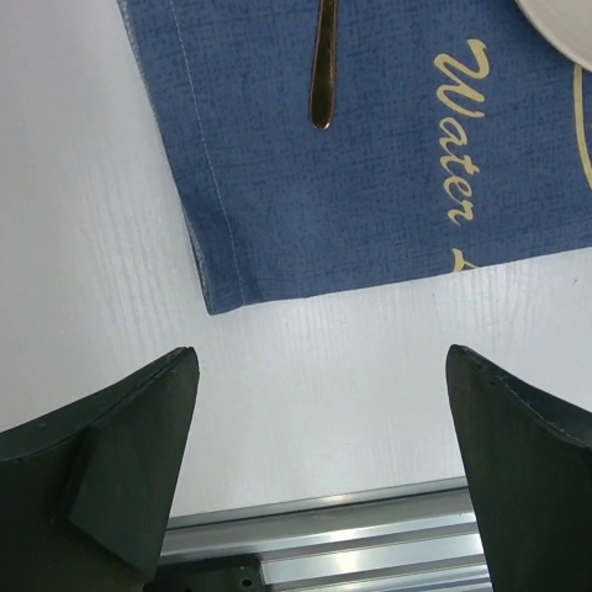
how far forward along the approach axis is the thin gold-coloured utensil relative to the finger tips
[inches] Answer in JSON.
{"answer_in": 5.5}
Range to the blue cloth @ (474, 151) in inches? Answer in JSON.
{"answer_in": 9.5}
quick check: the blue cloth left or right of the tool tip
Answer in JSON.
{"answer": "right"}
